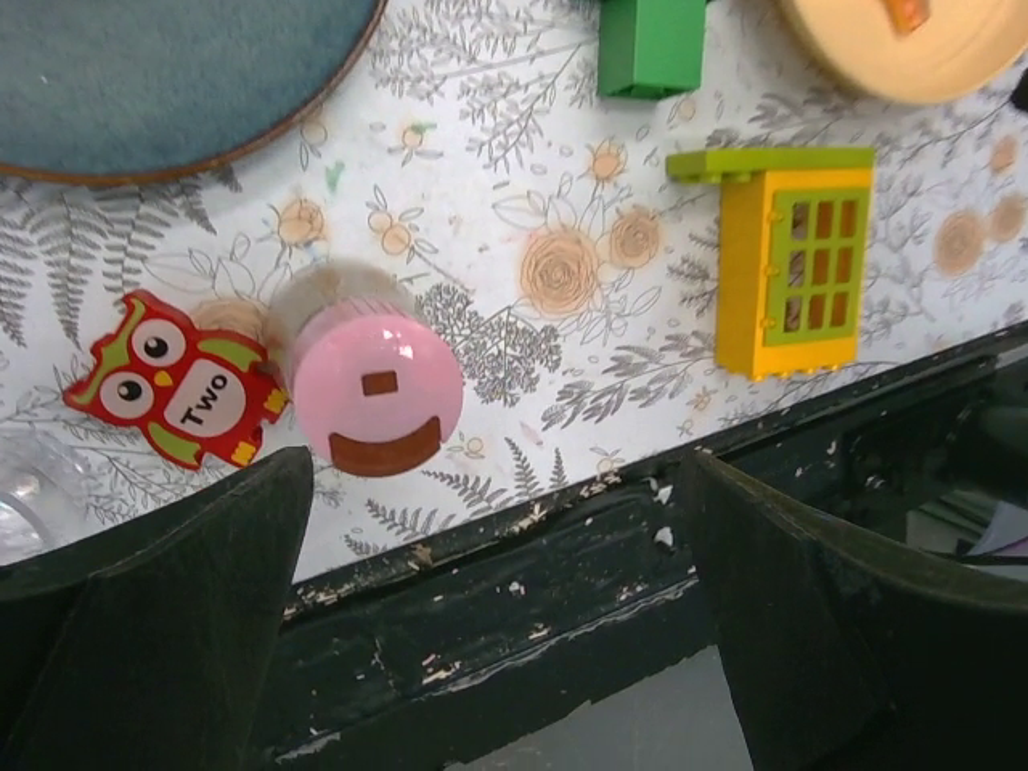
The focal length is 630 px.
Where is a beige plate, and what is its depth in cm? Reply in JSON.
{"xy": [972, 39], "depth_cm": 32.5}
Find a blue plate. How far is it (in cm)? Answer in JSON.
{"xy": [119, 89], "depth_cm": 21.1}
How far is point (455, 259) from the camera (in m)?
0.28
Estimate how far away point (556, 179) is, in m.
0.28
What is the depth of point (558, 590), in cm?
34.4
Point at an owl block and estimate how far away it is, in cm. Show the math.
Position in the image: (177, 381)
Endpoints: (150, 444), (211, 331)
Apparent size = sqrt((211 - 150)^2 + (444 - 331)^2) = 128 px
Actual size: about 4.9 cm
Distance = focal length * actual size / apparent size = 630 * 4.9 / 128 = 24.1 cm
